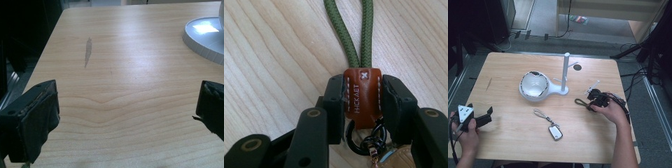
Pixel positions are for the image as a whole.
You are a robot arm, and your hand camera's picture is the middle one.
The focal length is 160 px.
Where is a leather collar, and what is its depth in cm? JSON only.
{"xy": [361, 97], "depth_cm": 8.6}
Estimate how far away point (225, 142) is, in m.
0.110
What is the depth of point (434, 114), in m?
0.070
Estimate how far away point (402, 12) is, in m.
0.111
